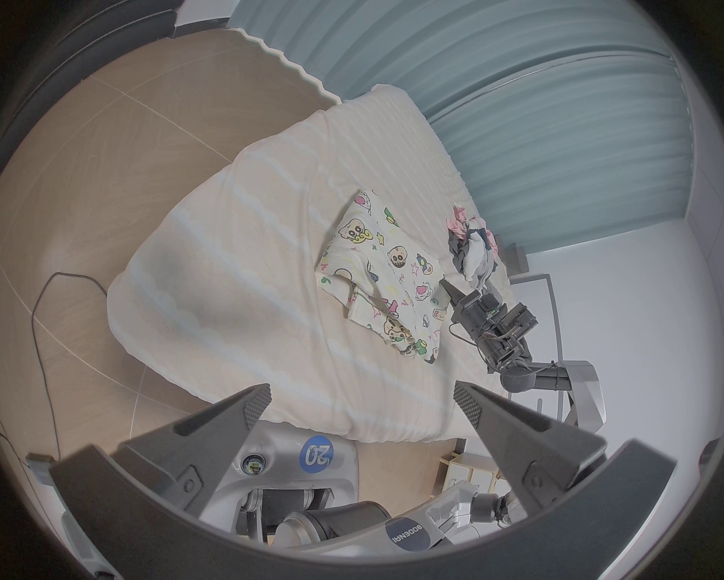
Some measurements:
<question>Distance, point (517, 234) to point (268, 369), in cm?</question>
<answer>228.2 cm.</answer>
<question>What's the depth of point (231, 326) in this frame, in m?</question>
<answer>0.177 m.</answer>
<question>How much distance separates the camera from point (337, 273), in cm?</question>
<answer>24.9 cm.</answer>
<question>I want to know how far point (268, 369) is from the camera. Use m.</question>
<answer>0.195 m.</answer>
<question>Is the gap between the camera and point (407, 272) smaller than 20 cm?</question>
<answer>No.</answer>
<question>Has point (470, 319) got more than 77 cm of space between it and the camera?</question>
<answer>No.</answer>
